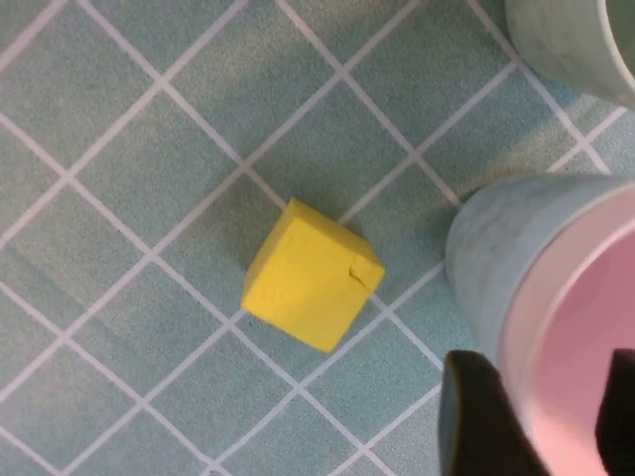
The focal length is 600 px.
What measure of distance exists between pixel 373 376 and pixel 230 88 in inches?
4.89

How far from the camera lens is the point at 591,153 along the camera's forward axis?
0.737ft

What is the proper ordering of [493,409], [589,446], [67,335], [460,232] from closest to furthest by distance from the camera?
[493,409]
[589,446]
[460,232]
[67,335]

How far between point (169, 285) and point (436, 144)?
11.2cm

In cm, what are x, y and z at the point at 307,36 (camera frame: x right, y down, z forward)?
(-0.5, -7.2, 20.9)

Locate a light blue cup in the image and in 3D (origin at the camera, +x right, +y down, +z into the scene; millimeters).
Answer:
[486, 248], at (47, 1, 172)

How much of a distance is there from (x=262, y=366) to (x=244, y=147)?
86mm

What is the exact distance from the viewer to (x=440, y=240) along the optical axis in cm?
23.0

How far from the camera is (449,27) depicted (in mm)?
211

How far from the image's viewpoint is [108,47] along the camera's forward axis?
0.206m

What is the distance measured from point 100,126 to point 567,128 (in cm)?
16.7

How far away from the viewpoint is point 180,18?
20.5 cm

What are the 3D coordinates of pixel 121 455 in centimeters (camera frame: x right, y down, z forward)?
(-8.0, 8.5, 24.5)

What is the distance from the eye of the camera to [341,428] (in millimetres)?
248

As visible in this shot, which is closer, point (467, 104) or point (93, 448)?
point (467, 104)

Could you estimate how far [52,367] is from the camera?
234 millimetres

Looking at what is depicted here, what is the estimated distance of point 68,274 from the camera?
0.225 metres

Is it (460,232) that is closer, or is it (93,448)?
(460,232)
